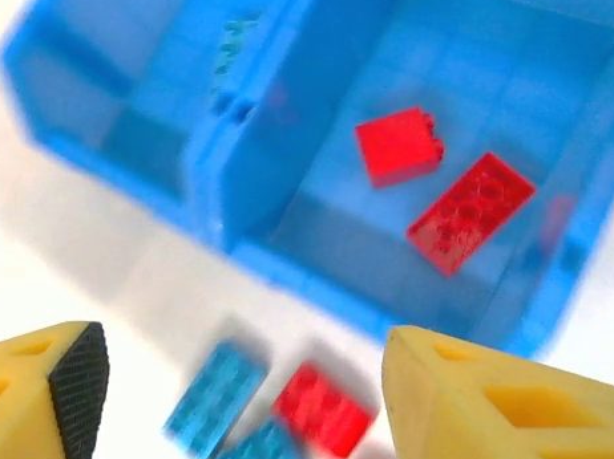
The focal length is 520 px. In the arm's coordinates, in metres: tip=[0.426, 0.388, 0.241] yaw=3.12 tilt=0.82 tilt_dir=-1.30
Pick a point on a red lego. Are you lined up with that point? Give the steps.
Red lego: pixel (491, 193)
Going straight down, the gripper lands at: (358, 334)
Error right in the picture ≈ 0.077 m
Error up in the picture ≈ 0.074 m
Picture right, in the arm's axes = (cos(yaw), sin(yaw)) = (cos(3.12), sin(3.12)) = (-1.000, 0.022)
Picture up, in the arm's axes = (-sin(yaw), cos(yaw)) = (-0.022, -1.000)
Move = error right · picture right + error up · picture up = 0.077 · (-1.000, 0.022) + 0.074 · (-0.022, -1.000) = (-0.079, -0.072) m
Goal = tip + move = (0.426, 0.388) + (-0.079, -0.072) = (0.347, 0.316) m
Distance to move = √((-0.079)² + (-0.072)²) = 0.107 m
Lined up (within 0.02 m)? 0.107 ≥ 0.02, so no
